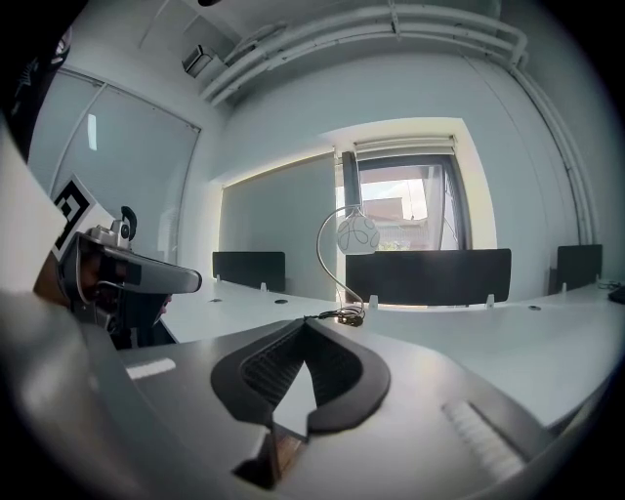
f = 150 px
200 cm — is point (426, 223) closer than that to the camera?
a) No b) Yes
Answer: b
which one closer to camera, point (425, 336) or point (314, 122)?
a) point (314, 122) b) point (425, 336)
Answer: b
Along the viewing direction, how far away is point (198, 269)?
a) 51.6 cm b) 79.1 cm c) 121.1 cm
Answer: c
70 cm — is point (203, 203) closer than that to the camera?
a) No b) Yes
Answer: a
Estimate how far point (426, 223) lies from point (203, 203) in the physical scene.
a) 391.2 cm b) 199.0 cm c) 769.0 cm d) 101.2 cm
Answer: b
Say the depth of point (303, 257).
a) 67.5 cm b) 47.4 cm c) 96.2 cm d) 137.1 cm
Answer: c
